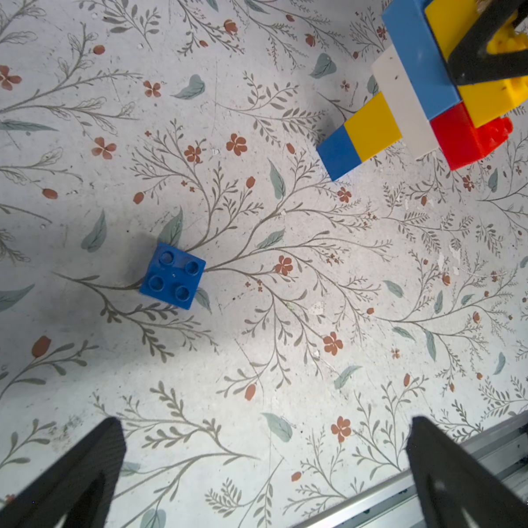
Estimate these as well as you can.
**Measure how far the loose blue square studded brick @ (173, 275) is from the gripper's fingertips. Use centimetres. Roughly is fine. Answer in JSON.**
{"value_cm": 11}

